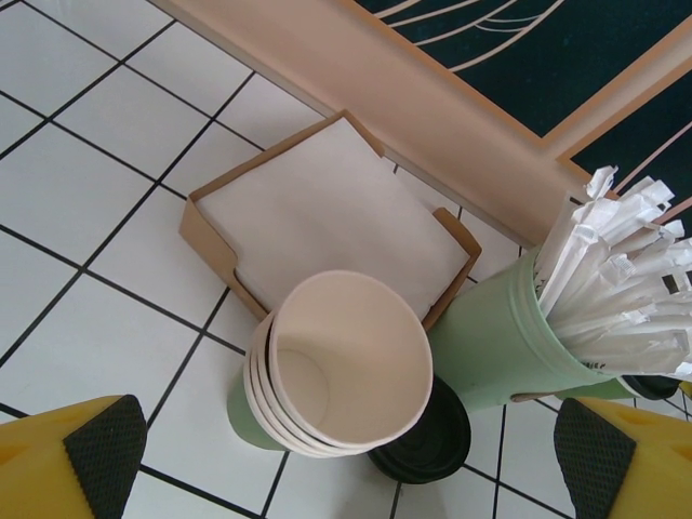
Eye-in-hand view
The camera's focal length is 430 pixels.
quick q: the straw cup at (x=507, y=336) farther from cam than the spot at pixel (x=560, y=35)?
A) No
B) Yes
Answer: A)
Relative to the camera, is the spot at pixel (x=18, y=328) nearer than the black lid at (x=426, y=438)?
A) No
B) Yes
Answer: B)
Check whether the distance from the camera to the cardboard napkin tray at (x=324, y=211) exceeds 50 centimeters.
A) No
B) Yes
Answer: A)
